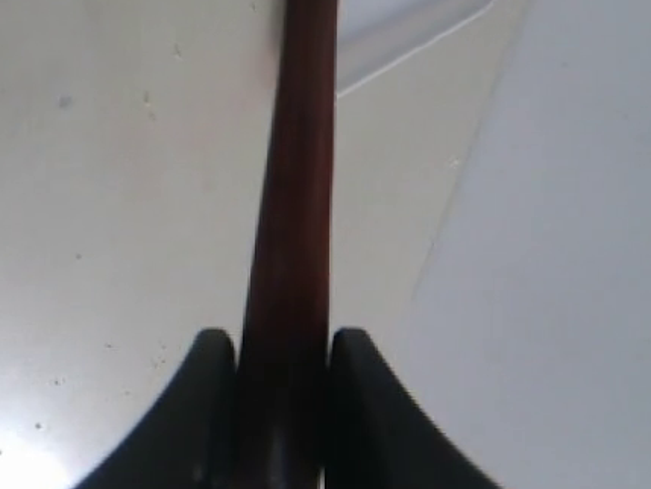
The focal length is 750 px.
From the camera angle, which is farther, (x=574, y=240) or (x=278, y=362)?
(x=574, y=240)

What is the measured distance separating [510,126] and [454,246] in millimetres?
148

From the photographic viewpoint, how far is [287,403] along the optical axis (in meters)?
0.106

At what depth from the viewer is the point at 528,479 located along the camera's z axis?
789mm

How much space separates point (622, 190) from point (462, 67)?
0.147 m

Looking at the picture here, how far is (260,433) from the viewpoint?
106 mm

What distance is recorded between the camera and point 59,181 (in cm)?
25.4

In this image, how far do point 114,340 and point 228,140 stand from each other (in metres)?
0.112

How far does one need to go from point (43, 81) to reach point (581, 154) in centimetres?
42.0

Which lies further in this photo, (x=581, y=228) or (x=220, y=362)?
(x=581, y=228)

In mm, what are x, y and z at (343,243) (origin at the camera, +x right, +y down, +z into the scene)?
(13, -1, 522)

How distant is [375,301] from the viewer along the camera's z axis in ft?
2.251

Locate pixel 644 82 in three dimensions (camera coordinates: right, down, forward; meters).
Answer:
(0.202, -0.103, 0.484)

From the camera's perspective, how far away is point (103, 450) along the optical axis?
1.381ft

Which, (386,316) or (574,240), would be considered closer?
(574,240)

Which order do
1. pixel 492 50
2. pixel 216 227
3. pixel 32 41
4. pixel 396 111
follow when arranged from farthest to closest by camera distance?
pixel 492 50, pixel 396 111, pixel 216 227, pixel 32 41

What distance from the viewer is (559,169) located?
0.564 meters

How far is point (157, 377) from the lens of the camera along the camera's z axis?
0.419 m

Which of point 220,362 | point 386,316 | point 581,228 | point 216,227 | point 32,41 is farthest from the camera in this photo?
point 386,316

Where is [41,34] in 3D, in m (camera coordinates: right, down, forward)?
(-0.081, -0.060, 0.208)

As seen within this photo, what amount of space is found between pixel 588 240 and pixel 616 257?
0.076ft

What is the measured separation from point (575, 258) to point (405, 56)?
0.282 meters

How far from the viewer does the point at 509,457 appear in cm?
79.4
